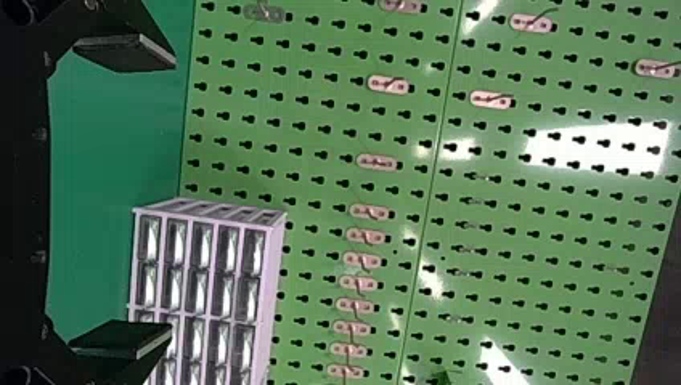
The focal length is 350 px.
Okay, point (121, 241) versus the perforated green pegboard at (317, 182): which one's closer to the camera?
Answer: Point (121, 241)
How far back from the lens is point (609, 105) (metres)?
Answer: Around 0.658 m
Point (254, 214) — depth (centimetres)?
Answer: Around 62.5 cm
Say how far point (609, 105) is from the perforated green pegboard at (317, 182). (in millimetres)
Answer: Around 583 mm
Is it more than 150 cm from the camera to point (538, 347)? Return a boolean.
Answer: False
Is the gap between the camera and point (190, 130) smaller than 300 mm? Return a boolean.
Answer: False
